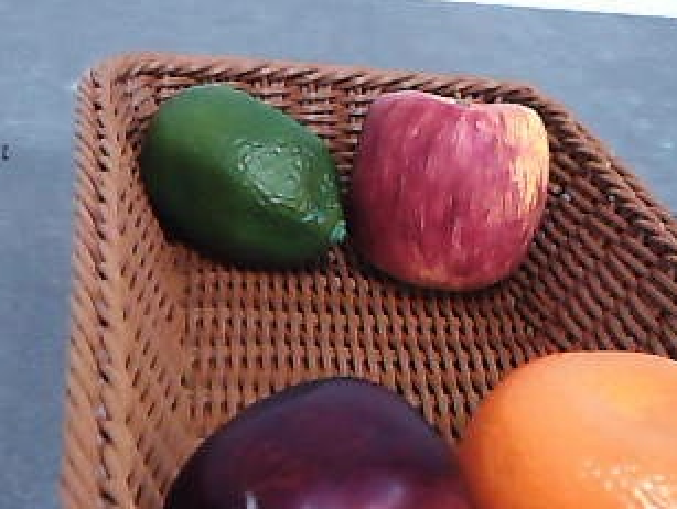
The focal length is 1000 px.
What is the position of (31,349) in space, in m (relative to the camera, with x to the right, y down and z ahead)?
(-0.103, 0.032, 0.330)

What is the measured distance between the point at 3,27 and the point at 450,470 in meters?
0.45

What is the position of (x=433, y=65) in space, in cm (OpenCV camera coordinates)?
(5.8, -11.7, 63.4)

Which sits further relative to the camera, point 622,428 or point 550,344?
point 550,344

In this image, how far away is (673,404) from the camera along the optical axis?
0.24 m

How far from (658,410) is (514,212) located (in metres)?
0.12

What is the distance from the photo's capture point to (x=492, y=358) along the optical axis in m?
0.35

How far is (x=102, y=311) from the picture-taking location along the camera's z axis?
0.24 metres

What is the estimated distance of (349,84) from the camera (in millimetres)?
414

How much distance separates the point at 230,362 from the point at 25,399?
0.07m

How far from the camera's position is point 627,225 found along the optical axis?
1.147 feet

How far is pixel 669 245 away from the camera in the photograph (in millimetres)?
330

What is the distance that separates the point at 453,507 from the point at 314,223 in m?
0.16

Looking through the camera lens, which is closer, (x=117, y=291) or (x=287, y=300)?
(x=117, y=291)

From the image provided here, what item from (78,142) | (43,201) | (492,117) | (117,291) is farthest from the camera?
(43,201)

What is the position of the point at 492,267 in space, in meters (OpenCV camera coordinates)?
(0.054, 0.005, 0.354)

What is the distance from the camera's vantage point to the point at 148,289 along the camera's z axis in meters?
0.30

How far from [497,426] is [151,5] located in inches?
18.91

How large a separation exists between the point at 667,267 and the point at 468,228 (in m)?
0.06

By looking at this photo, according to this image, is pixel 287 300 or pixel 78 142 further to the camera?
pixel 287 300

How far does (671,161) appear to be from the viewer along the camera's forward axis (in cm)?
55.8

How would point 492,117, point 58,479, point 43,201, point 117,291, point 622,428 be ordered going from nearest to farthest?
point 622,428, point 117,291, point 58,479, point 492,117, point 43,201

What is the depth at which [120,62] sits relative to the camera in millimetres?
385
